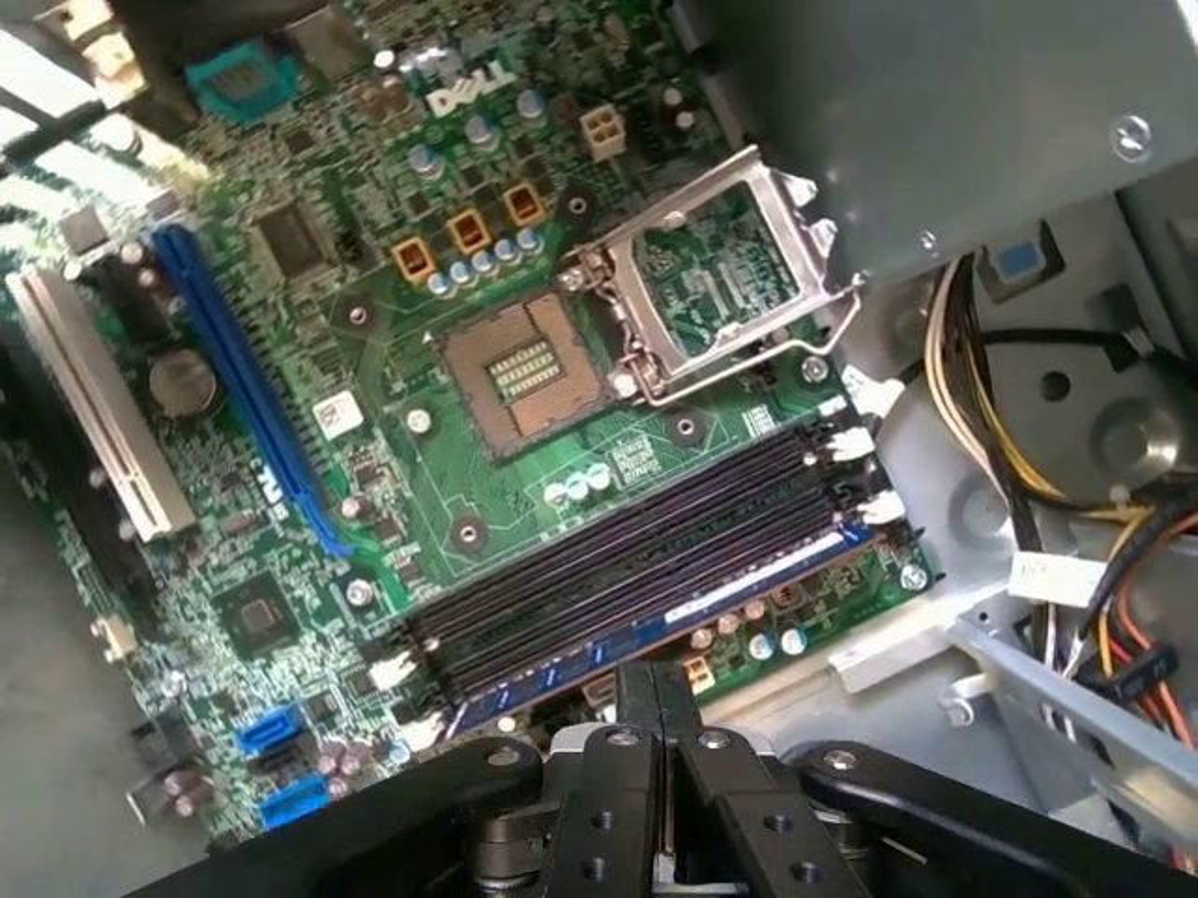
The camera is staying still. Which way should the green motherboard at (388, 219) move so it's centred from side to side in the photo? right
in the photo, does the square processor socket at (517, 360) have to go down or up to get to the green motherboard at (388, 219)? up
Considering only width, is the square processor socket at (517, 360) too wide to pass between fingers opened to 9.1 centimetres? no
